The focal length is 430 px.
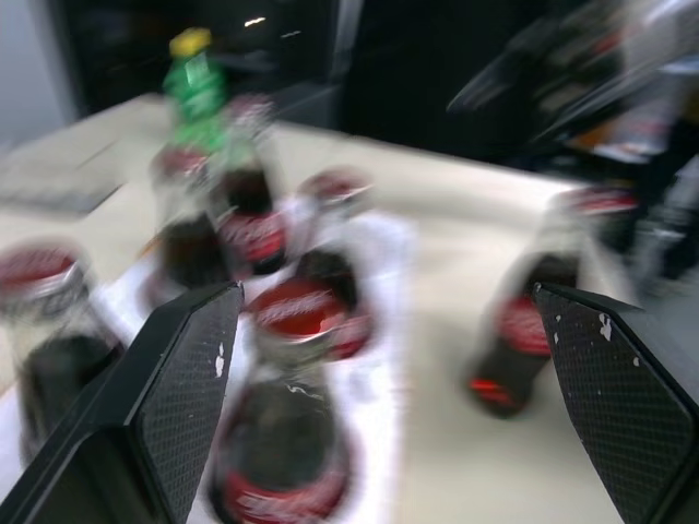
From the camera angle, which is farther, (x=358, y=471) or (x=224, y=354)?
(x=358, y=471)

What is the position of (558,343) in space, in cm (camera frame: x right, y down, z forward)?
(4.5, 1.7, 9.3)

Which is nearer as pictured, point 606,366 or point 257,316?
point 606,366

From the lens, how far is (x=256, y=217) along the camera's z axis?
0.305 m

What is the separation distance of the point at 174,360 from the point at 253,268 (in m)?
0.252

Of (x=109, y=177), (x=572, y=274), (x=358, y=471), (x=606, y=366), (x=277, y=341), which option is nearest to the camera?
(x=606, y=366)

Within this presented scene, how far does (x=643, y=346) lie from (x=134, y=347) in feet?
0.259

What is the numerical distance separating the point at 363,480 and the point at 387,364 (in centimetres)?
6.7

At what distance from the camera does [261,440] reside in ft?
0.513

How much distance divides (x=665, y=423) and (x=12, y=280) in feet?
0.577

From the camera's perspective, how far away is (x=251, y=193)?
0.987ft

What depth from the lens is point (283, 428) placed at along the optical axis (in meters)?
0.157

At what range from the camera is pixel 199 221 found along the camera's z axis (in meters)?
0.242

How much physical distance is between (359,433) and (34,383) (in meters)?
0.134

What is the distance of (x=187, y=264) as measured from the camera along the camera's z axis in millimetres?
244

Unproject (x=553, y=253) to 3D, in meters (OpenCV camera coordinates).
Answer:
(0.122, -0.006, 0.259)

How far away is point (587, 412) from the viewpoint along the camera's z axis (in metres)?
0.081

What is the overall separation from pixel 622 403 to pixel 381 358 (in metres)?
0.174

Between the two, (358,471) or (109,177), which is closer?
(358,471)

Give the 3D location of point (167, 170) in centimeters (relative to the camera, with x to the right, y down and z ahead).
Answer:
(-9.2, -4.7, 21.7)

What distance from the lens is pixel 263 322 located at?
13.9 cm

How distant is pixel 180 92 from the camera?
53.6cm

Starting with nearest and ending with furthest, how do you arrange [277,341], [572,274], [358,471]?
[277,341] < [358,471] < [572,274]
